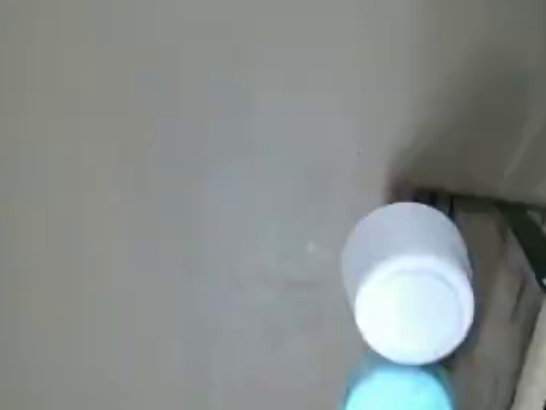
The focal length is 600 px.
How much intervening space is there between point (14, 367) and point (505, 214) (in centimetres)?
42.0

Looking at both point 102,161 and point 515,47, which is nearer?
point 515,47

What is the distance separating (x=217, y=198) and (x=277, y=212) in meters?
0.046

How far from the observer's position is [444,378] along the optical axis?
30.6 cm

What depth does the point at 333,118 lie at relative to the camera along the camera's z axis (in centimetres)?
42.9

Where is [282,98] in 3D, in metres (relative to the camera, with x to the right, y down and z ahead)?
(0.008, -0.074, 0.434)

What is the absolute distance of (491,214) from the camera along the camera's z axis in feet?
1.362

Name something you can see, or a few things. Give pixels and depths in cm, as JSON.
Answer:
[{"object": "white cup", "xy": [412, 283], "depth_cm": 27.0}]

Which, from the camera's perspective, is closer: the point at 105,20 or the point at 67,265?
the point at 105,20

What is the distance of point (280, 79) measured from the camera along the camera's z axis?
432 mm

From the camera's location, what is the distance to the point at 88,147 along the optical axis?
0.472 m

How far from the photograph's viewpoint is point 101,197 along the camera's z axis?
47.7 centimetres

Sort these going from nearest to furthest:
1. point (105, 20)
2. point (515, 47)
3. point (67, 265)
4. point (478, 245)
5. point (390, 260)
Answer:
point (390, 260)
point (515, 47)
point (478, 245)
point (105, 20)
point (67, 265)

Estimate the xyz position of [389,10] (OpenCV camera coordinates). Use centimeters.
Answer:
(7.8, -12.9, 40.9)

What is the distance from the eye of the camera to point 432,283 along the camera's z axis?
0.268 m

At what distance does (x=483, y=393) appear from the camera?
439 mm

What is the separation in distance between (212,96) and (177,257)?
125 millimetres

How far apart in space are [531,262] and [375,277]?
7.8 centimetres
